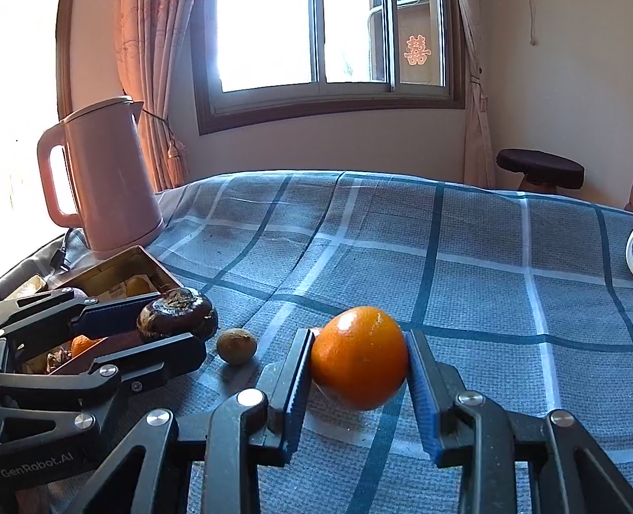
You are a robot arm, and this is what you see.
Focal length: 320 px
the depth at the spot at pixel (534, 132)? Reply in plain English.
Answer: Seen from the camera, the spot at pixel (534, 132) lies at a depth of 1751mm.
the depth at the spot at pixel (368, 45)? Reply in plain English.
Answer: Seen from the camera, the spot at pixel (368, 45) lies at a depth of 1458mm.
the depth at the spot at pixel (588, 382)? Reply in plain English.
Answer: Seen from the camera, the spot at pixel (588, 382) lies at a depth of 142mm.
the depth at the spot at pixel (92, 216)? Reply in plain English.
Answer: Seen from the camera, the spot at pixel (92, 216) lies at a depth of 385mm.
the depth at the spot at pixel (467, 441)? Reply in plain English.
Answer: Seen from the camera, the spot at pixel (467, 441) lies at a depth of 61mm.
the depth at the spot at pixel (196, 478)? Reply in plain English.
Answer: Seen from the camera, the spot at pixel (196, 478) lies at a depth of 135mm.
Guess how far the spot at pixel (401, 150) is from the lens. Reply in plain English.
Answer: The spot at pixel (401, 150) lies at roughly 1722mm from the camera.
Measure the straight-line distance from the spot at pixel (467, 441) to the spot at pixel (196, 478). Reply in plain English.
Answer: The straight-line distance between the spot at pixel (467, 441) and the spot at pixel (196, 478) is 152mm.
